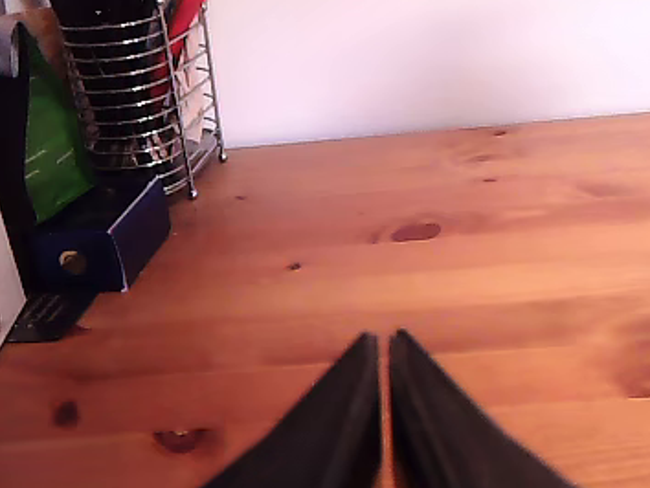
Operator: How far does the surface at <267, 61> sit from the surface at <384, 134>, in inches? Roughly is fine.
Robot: It's about 5 inches.
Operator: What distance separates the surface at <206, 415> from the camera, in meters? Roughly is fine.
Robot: It's roughly 0.42 meters from the lens.
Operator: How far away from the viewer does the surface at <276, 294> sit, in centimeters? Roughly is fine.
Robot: It's 53 centimeters away.
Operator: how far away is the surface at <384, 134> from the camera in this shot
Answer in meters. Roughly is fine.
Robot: Estimated at 0.82 meters.
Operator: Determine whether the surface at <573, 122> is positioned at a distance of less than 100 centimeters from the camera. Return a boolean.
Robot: True
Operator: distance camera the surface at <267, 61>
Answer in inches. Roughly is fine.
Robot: Roughly 32 inches.
